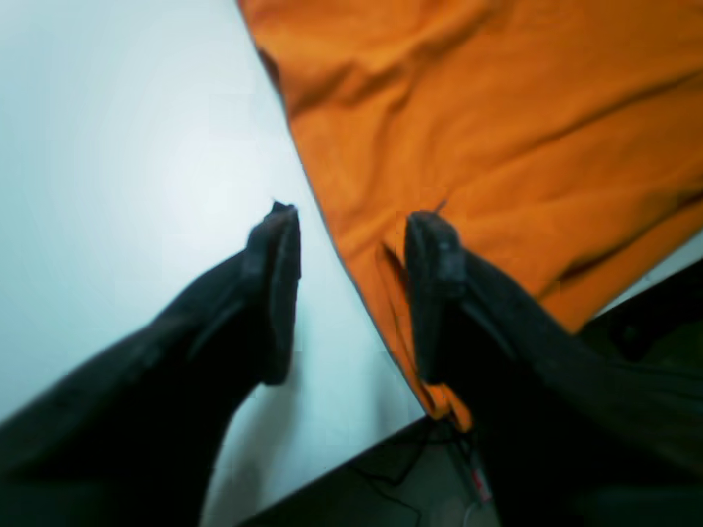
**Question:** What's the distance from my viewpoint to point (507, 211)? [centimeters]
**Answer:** 24.6cm

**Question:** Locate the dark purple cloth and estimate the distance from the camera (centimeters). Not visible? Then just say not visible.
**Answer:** not visible

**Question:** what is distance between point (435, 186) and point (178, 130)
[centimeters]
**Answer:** 14.6cm

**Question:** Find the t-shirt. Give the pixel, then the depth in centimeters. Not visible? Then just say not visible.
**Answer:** (539, 132), 26.1cm

